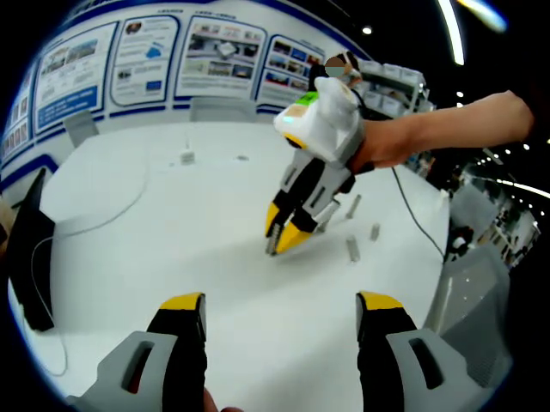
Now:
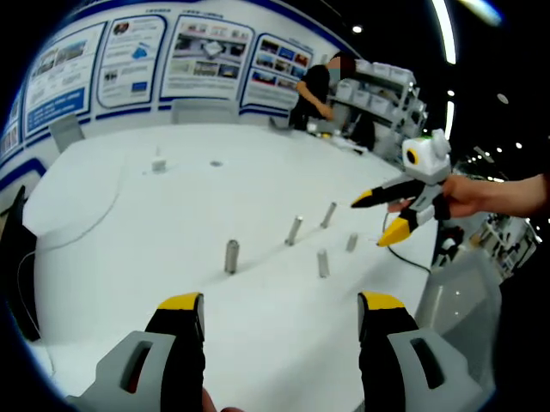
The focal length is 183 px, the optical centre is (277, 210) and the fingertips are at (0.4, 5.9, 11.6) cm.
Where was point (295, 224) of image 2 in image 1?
[324, 214]
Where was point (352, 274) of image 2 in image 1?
[378, 259]
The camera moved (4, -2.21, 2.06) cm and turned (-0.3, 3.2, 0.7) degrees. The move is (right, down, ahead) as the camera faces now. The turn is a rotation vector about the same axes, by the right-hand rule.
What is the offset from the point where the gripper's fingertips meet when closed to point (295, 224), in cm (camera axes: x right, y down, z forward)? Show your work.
Same point in image 1: (324, 214)
Lens distortion: too large to triangulate
Depth ≈ 28.3 cm
Right of the camera = (x - centre x) * depth / focal length = (295 - 277) * 28.3 / 183 = 2.8 cm
Down from the camera = (y - centre y) * depth / focal length = (224 - 210) * 28.3 / 183 = 2.2 cm
From the fingertips = (right, down, depth) - fingertips = (2.8, 2.2, 28.3) - (0.4, 5.9, 11.6) = (2.4, -3.7, 16.7) cm
Would the fingertips close on that exact spot? no
